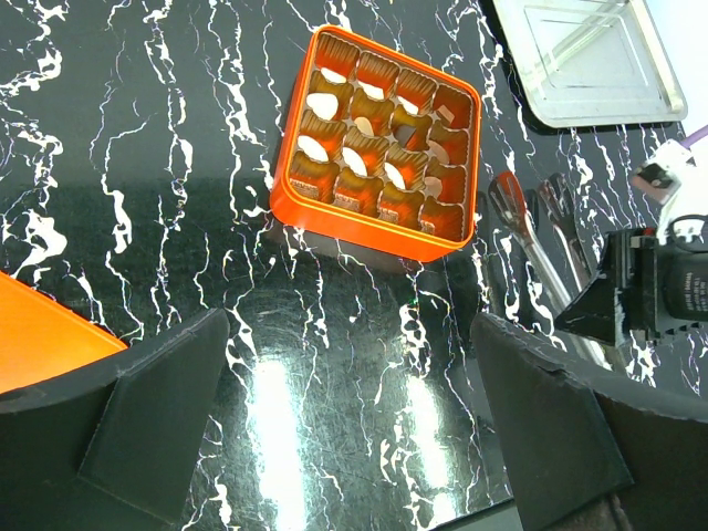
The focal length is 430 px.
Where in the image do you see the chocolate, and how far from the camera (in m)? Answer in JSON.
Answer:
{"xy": [322, 106], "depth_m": 0.408}

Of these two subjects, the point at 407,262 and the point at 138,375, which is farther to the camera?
the point at 407,262

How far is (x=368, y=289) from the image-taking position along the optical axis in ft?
1.359

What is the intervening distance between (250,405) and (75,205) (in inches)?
8.29

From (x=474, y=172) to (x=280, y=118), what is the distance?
0.196 m

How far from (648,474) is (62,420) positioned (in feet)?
0.293

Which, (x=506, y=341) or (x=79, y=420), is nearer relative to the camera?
(x=79, y=420)

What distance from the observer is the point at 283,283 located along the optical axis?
15.13 inches

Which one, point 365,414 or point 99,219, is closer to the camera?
point 99,219

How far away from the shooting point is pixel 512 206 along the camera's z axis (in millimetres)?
480

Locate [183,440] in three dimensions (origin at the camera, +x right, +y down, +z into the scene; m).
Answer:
(-0.045, 0.045, 0.111)

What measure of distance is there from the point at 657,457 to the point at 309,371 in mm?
328

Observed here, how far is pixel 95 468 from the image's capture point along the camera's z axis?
0.073 meters

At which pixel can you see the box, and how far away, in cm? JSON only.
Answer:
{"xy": [376, 232], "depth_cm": 38.4}

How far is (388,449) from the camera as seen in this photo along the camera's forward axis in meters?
0.385

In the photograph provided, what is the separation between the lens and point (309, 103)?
40.5cm

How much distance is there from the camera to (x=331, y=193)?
39.0 centimetres

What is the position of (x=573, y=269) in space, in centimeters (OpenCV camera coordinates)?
(25.9, 0.0, 50.9)

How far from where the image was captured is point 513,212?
0.478m
